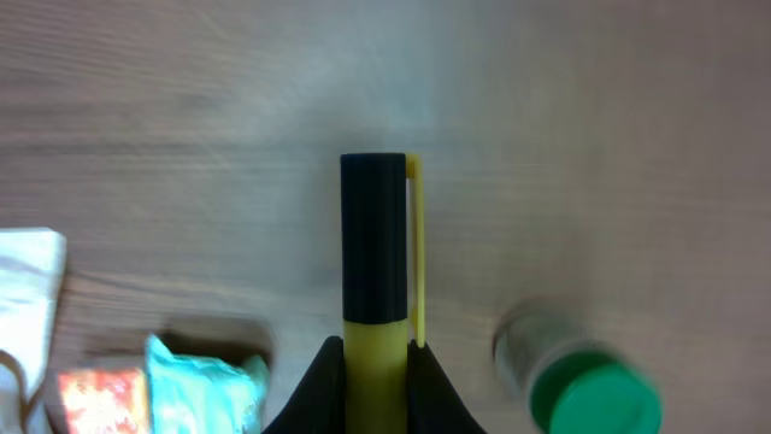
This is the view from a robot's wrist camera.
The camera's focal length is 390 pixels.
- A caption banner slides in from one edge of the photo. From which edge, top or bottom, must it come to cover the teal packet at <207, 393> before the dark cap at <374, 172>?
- Bottom.
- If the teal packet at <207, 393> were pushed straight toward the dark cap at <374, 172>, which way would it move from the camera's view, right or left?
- Right.
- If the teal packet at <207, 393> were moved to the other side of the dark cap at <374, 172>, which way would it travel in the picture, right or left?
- Right.
